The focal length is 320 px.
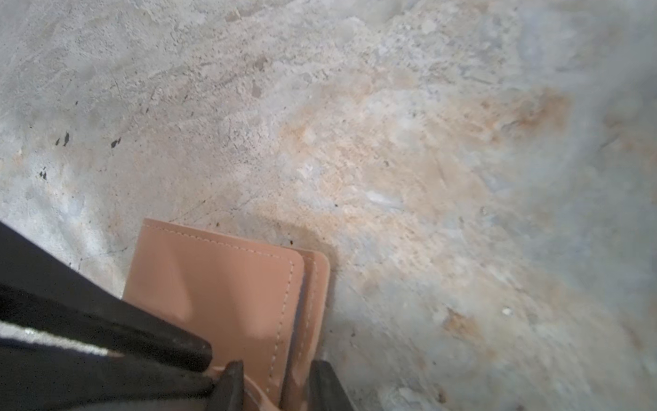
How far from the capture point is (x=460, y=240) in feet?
0.339

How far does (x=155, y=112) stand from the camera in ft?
0.505

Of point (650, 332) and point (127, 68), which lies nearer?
point (650, 332)

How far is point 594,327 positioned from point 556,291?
1.0 centimetres

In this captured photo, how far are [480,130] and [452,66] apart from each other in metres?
0.024

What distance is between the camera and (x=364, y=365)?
0.102 m

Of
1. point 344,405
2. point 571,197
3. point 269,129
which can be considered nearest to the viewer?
point 344,405

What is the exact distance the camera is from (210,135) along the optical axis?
140 millimetres

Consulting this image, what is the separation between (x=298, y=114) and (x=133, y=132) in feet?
0.316

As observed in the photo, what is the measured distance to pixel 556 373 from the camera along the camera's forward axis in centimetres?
9.1

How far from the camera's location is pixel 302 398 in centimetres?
10.0

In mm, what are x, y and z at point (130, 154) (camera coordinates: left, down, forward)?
(105, -25, 153)

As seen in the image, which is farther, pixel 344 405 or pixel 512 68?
pixel 512 68

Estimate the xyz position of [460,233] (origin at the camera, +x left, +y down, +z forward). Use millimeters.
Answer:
(-38, 8, 104)

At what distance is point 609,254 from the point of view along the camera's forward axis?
0.308ft

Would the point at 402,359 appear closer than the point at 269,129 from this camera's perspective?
Yes

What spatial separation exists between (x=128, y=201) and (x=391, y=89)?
0.132 metres

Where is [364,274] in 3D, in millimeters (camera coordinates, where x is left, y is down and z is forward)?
(-11, 21, 108)

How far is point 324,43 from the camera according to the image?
0.435 feet

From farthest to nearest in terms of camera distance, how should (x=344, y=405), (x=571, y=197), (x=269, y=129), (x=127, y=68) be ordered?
(x=127, y=68) → (x=269, y=129) → (x=571, y=197) → (x=344, y=405)

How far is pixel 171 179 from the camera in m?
0.141

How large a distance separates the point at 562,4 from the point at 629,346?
0.092 m

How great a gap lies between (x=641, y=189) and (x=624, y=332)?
0.034 meters
